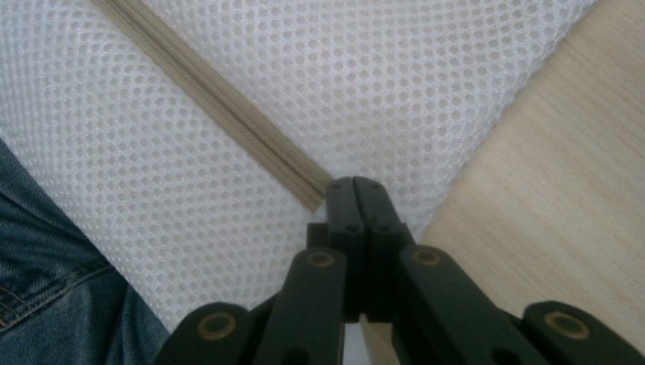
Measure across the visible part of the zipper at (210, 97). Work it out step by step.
Real span ≈ 1.0 cm
Edge pixels: (202, 107), (225, 81)
Span in the image = sqrt((225 - 202)^2 + (107 - 81)^2) = 35 px
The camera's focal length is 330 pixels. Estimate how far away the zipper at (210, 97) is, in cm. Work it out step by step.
Distance from the camera = focal length * real span / span in the image = 330 * 1.0 / 35 = 9.4 cm
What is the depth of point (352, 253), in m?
0.069
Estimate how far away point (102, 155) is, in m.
0.100
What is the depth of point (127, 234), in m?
0.098
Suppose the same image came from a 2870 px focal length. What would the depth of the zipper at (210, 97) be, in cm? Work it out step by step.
Distance from the camera = focal length * real span / span in the image = 2870 * 1.0 / 35 = 82.0 cm
